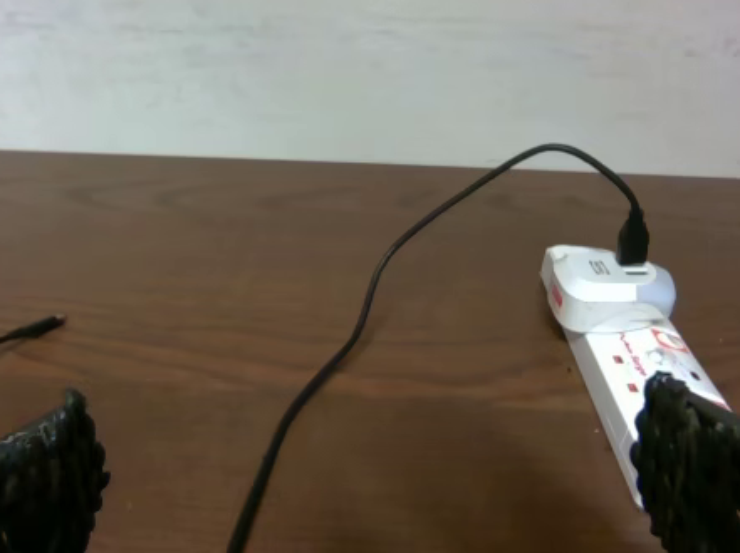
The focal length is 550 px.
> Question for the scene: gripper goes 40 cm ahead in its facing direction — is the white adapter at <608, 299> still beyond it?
No
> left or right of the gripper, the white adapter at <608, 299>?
Right
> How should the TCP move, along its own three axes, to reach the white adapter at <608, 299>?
14.8 cm right / 9.0 cm down / 21.0 cm forward
